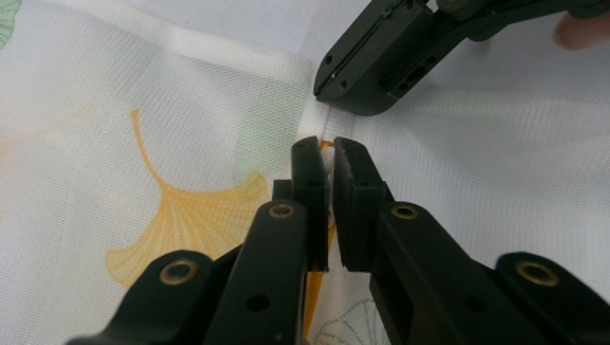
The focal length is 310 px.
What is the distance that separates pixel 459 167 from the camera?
4.47 inches

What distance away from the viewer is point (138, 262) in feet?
0.338

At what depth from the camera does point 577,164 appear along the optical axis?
109 millimetres

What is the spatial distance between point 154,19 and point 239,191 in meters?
0.080

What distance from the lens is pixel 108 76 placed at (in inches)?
4.66

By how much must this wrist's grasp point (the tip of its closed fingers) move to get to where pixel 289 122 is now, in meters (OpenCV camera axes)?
(-0.010, -0.014, 0.008)

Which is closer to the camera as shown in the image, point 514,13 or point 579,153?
point 514,13

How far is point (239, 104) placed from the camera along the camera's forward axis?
11.7cm

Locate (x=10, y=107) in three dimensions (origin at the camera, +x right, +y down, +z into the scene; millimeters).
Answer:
(-109, -24, 115)

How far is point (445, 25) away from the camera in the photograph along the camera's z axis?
8.1 centimetres

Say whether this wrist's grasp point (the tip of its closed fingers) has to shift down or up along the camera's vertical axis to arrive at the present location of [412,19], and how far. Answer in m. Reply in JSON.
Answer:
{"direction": "up", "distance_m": 0.035}

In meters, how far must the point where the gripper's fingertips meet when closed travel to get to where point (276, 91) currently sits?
0.033

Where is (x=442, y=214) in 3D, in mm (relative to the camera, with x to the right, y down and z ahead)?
(49, 15, 111)

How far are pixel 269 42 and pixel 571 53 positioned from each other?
0.115 meters

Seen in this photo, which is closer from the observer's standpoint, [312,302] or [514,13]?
[514,13]

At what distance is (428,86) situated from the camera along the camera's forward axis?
12.0 centimetres

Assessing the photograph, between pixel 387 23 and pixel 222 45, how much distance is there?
0.068 meters

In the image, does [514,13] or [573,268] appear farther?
[573,268]

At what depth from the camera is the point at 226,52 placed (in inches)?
4.82

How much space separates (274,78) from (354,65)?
1.52 inches

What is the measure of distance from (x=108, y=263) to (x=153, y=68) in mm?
73

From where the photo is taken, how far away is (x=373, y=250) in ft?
0.218

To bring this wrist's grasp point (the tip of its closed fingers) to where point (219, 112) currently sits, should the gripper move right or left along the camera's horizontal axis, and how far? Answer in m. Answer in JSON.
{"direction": "left", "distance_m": 0.037}

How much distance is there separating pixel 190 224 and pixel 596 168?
14.2 centimetres

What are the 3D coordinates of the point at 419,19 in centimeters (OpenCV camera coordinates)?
(2.9, -3.9, 8.0)
